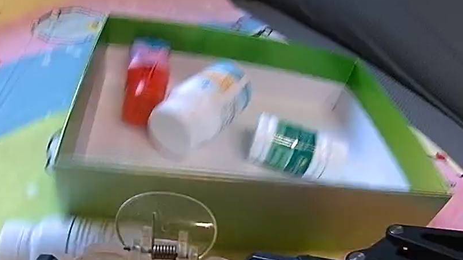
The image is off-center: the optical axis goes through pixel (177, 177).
Question: What are the coordinates, in centimetres, of the small white bottle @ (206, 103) in a camera-centered frame with axes x right, y down, z forward?
Answer: 2.0, -5.1, 26.9

